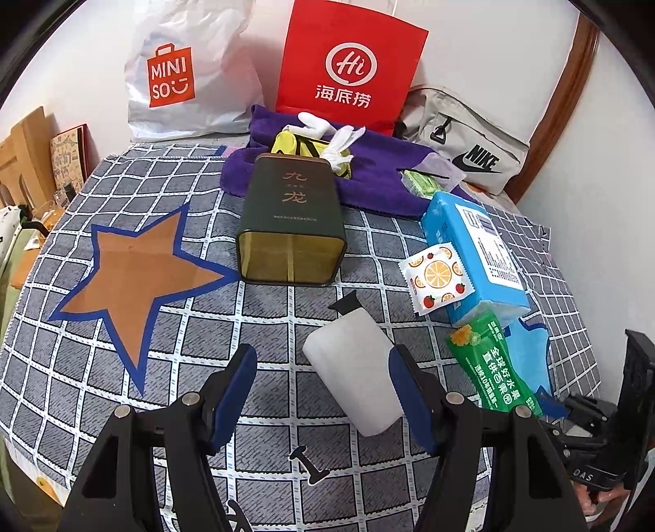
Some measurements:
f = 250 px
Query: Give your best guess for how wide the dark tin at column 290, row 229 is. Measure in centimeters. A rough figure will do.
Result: 8 cm.
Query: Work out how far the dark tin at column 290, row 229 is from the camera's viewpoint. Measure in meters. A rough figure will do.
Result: 0.17 m.
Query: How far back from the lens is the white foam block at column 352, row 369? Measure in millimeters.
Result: 152 mm.
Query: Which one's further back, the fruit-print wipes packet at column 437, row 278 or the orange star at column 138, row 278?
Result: The fruit-print wipes packet.
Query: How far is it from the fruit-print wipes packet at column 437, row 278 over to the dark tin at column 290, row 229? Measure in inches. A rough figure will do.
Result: 6 in.
